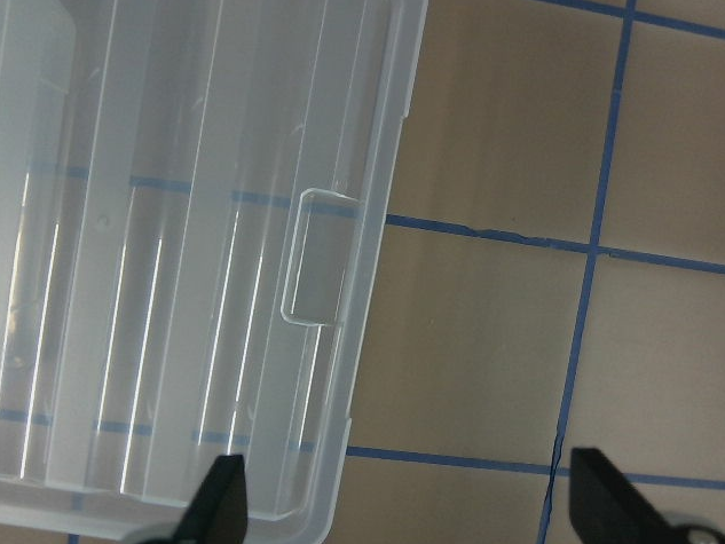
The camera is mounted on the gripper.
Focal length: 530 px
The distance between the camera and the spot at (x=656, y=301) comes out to 558 millimeters.
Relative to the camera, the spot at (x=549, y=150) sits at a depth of 534 millimeters.
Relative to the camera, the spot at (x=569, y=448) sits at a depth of 564 millimeters.
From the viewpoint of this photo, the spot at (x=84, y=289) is 506 millimeters away.
